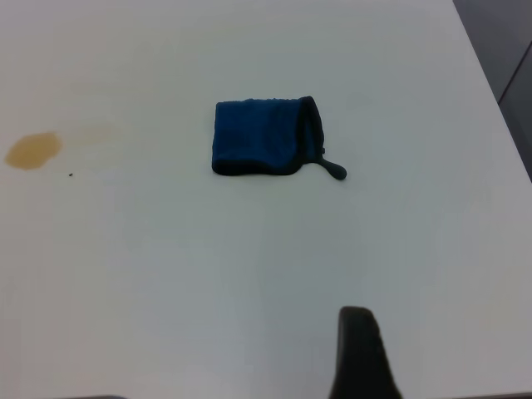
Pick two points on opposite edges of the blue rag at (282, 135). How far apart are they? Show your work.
Actual size ≈ 12.5 cm
Opposite edges: (214, 134), (323, 137)
Apparent size = sqrt((323 - 214)^2 + (137 - 134)^2) = 109 px
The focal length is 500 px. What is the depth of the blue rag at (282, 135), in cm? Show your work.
Distance from the camera = focal length * actual size / apparent size = 500 * 12.5 / 109 = 57.3 cm
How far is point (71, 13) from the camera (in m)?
0.730
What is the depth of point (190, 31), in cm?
70.5
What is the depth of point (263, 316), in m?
0.474
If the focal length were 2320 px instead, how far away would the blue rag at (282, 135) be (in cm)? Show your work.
Distance from the camera = focal length * actual size / apparent size = 2320 * 12.5 / 109 = 266.1 cm
